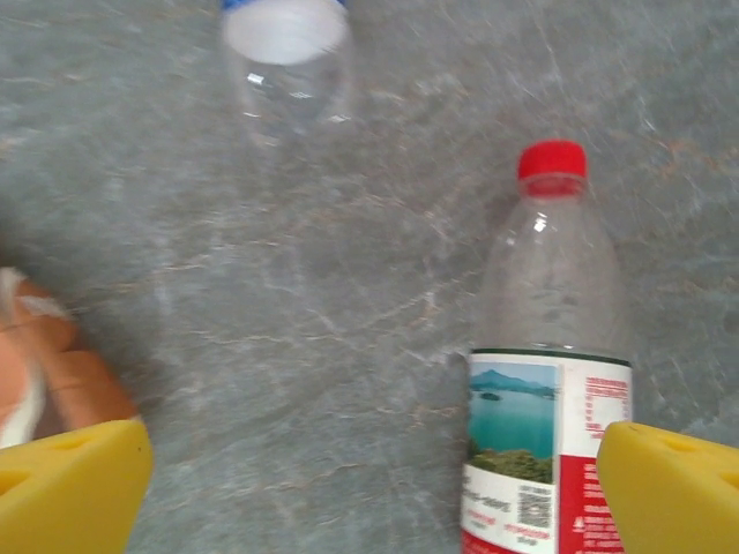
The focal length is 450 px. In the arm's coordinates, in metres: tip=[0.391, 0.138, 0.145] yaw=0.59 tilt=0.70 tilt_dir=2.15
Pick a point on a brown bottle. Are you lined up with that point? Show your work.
Brown bottle: at (35, 358)
Spot straight below the gripper: (370, 410)
Error right in the image ≈ -0.127 m
Error up in the image ≈ 0.021 m
Image right, in the arm's axes = (cos(yaw), sin(yaw)) = (cos(0.59), sin(0.59)) = (0.831, 0.556)
Image up, in the arm's axes = (-sin(yaw), cos(yaw)) = (-0.556, 0.831)
Move = error right × image right + error up × image up = -0.127 × (0.831, 0.556) + 0.021 × (-0.556, 0.831) = (-0.117, -0.053) m
Goal = tip + move = (0.391, 0.138) + (-0.117, -0.053) = (0.274, 0.085) m
Distance to move = √((-0.117)² + (-0.053)²) = 0.128 m
Lined up (within 0.02 m)? 0.128 ≥ 0.02, so no
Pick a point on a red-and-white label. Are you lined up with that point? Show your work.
Red-and-white label: at (574, 451)
Spot straight below the gripper: (370, 410)
Error right in the image ≈ 0.073 m
Error up in the image ≈ -0.012 m
Image right, in the arm's axes = (cos(yaw), sin(yaw)) = (cos(0.59), sin(0.59)) = (0.831, 0.556)
Image up, in the arm's axes = (-sin(yaw), cos(yaw)) = (-0.556, 0.831)
Move = error right × image right + error up × image up = 0.073 × (0.831, 0.556) + (-0.012) × (-0.556, 0.831) = (0.067, 0.031) m
Goal = tip + move = (0.391, 0.138) + (0.067, 0.031) = (0.458, 0.169) m
Distance to move = √(0.067² + 0.031²) = 0.074 m
Lined up (within 0.02 m)? 0.074 ≥ 0.02, so no
